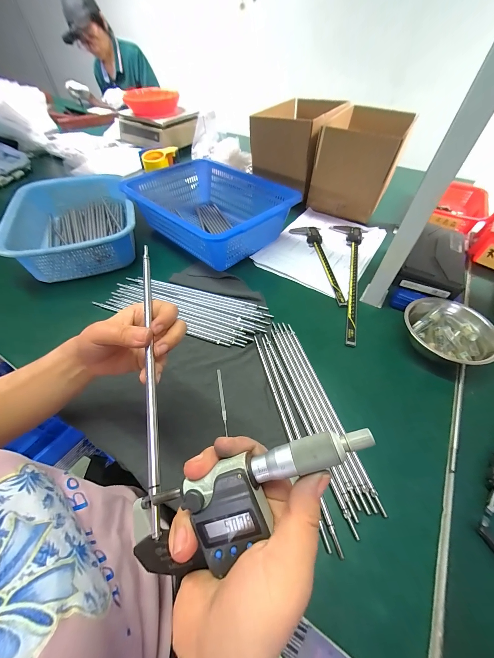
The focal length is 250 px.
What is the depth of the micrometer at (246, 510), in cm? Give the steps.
Edge pixels: (137, 559), (375, 443)
True size ≈ 15.4 cm
Size in pixels = √((375 - 137)² + (559 - 443)²) = 265 px
Depth = focal length · true size / size in pixels = 250 · 15.4 / 265 = 14.5 cm
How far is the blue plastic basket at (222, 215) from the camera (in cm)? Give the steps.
Edge pixels: (132, 176), (253, 254)
True size ≈ 34.9 cm
Size in pixels = √((253 - 132)² + (254 - 176)²) = 144 px
Depth = focal length · true size / size in pixels = 250 · 34.9 / 144 = 60.6 cm
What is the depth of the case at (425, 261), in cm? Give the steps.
Edge pixels: (447, 229), (425, 295)
True size ≈ 13.0 cm
Size in pixels = √((447 - 425)² + (295 - 229)²) = 70 px
Depth = focal length · true size / size in pixels = 250 · 13.0 / 70 = 46.4 cm
